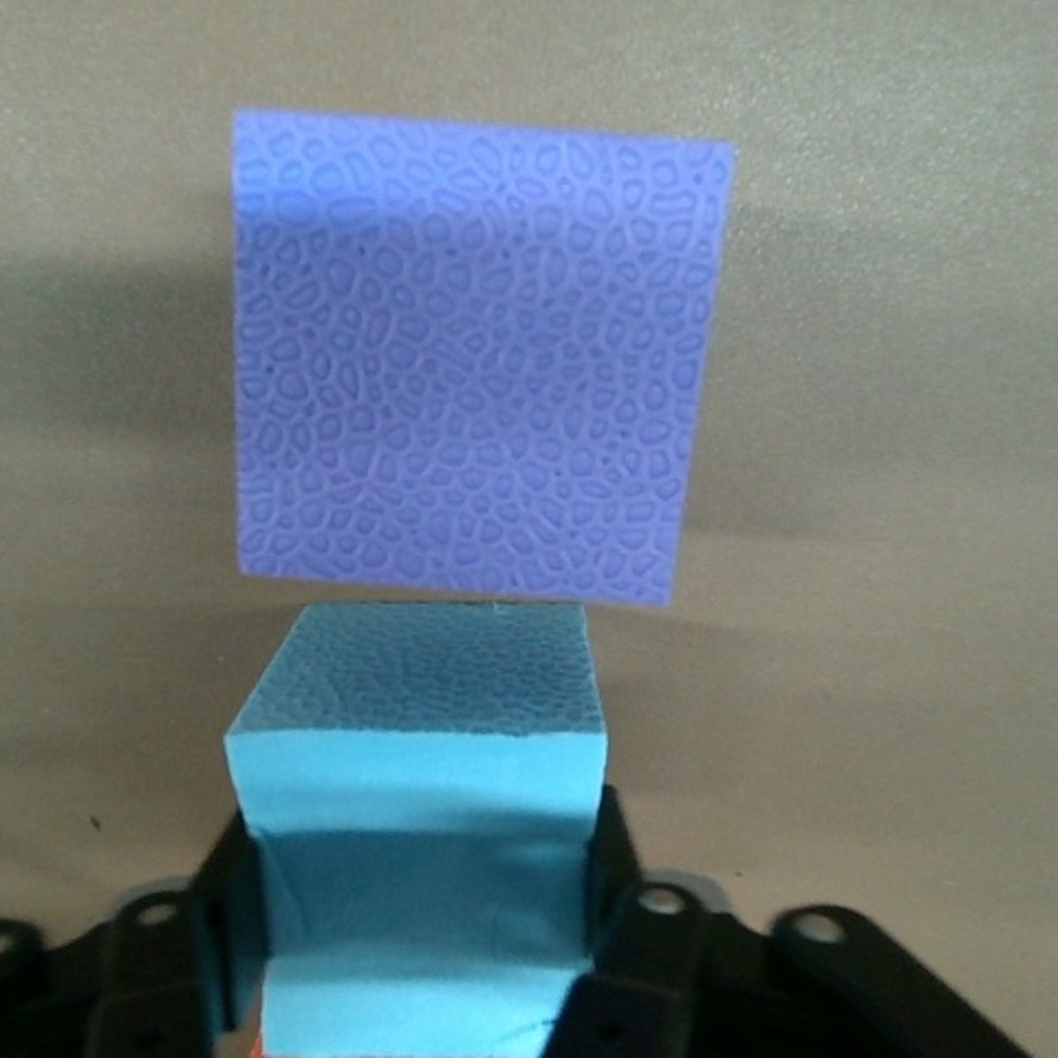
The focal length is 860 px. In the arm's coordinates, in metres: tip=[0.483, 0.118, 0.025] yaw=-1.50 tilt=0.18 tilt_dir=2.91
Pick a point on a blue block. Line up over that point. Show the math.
Blue block: pixel (419, 739)
Spot straight below the gripper: (434, 842)
Offset right in the picture ≈ 0.002 m
Offset up in the picture ≈ 0.037 m
Picture right, in the arm's axes = (cos(yaw), sin(yaw)) = (cos(-1.50), sin(-1.50)) = (0.071, -0.997)
Picture up, in the arm's axes = (-sin(yaw), cos(yaw)) = (0.997, 0.071)
Move = offset right · picture right + offset up · picture up = 0.002 · (0.071, -0.997) + 0.037 · (0.997, 0.071) = (0.037, 0.001) m
New position = tip + move = (0.483, 0.118) + (0.037, 0.001) = (0.520, 0.119) m
Distance to move = √(0.037² + 0.001²) = 0.037 m
Lined up before moving (within 0.02 m)? 0.037 ≥ 0.02, so no
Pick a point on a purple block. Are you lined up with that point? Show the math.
Purple block: pixel (481, 364)
Spot straight below the gripper: (434, 842)
Offset right in the picture ≈ 0.009 m
Offset up in the picture ≈ 0.089 m
Picture right, in the arm's axes = (cos(yaw), sin(yaw)) = (cos(-1.50), sin(-1.50)) = (0.071, -0.997)
Picture up, in the arm's axes = (-sin(yaw), cos(yaw)) = (0.997, 0.071)
Move = offset right · picture right + offset up · picture up = 0.009 · (0.071, -0.997) + 0.089 · (0.997, 0.071) = (0.089, -0.003) m
New position = tip + move = (0.483, 0.118) + (0.089, -0.003) = (0.572, 0.115) m
Distance to move = √(0.089² + (-0.003)²) = 0.089 m
Lined up (within 0.02 m)? 0.089 ≥ 0.02, so no
